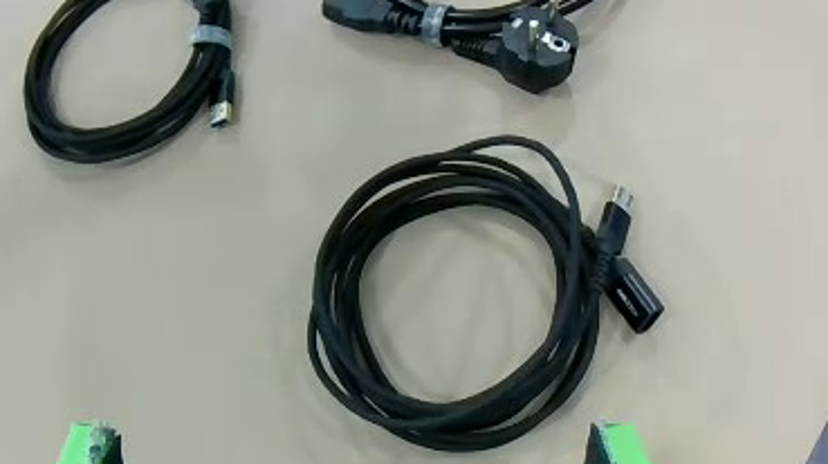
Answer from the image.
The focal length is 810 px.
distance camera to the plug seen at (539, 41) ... 36.7cm.
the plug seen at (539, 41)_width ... 3.7cm.
